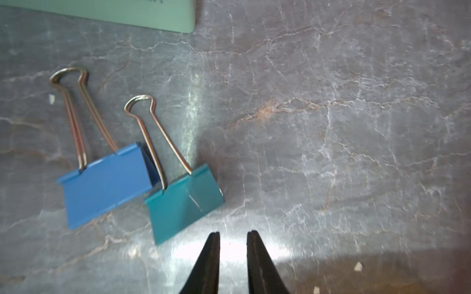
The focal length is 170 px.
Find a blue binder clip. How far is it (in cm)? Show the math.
Pixel: (107, 182)
Edges: (49, 78), (116, 206)
Size in pixels = √((116 - 49)² + (206 - 78)²) = 144 px
Actual size ≈ 9.7 cm
Depth = focal length · actual size / size in pixels = 170 · 9.7 / 144 = 11.5 cm
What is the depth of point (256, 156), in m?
0.141
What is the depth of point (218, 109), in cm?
13.5
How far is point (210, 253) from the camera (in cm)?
7.6
